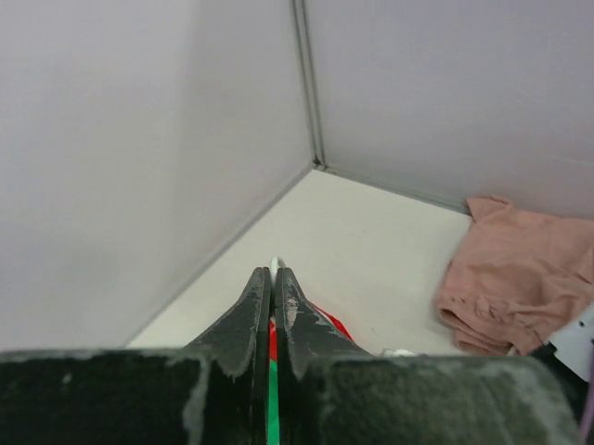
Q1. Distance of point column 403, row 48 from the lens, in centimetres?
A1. About 84.0 centimetres from the camera.

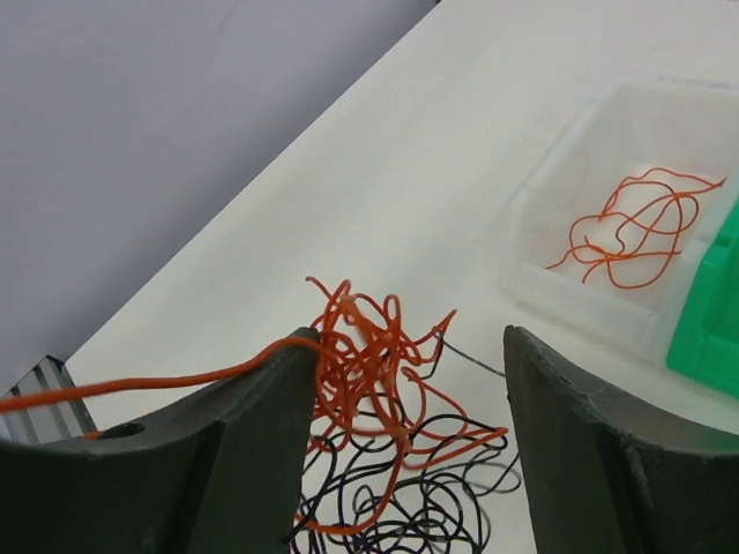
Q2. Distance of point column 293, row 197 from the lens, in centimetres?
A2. About 57.7 centimetres from the camera.

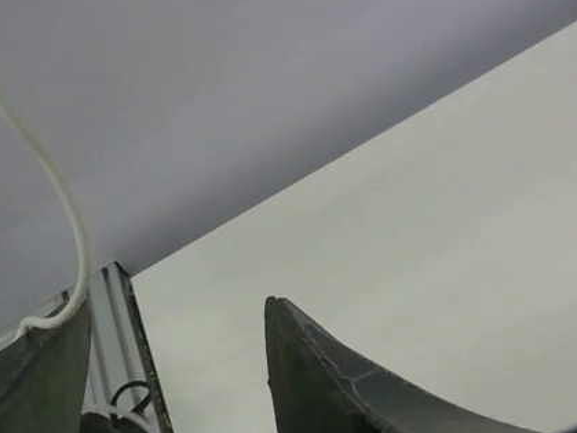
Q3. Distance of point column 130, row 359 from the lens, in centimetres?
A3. About 60.4 centimetres from the camera.

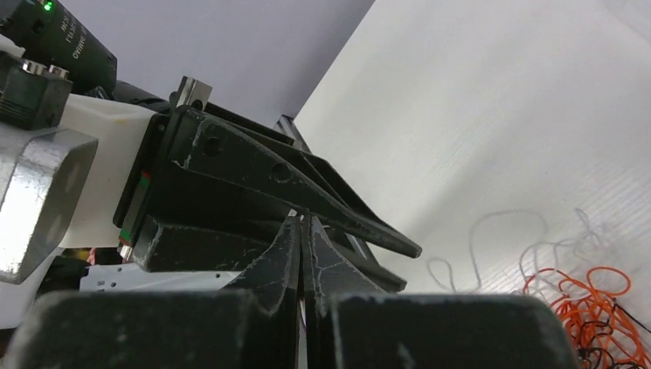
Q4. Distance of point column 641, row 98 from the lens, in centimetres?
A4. About 32.8 centimetres from the camera.

